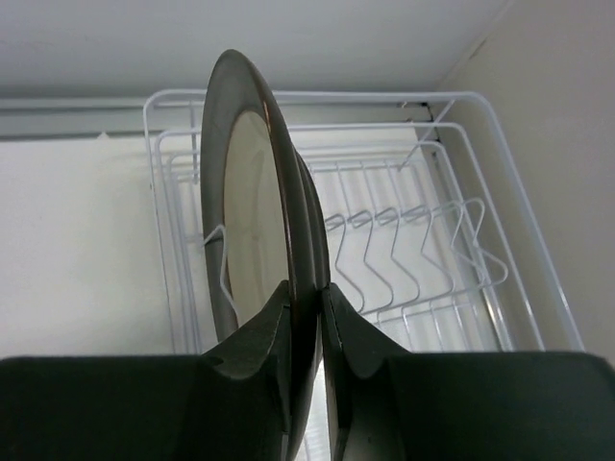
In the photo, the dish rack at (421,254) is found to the right of the gripper.
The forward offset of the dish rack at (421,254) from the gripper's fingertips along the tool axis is 17.4 centimetres.
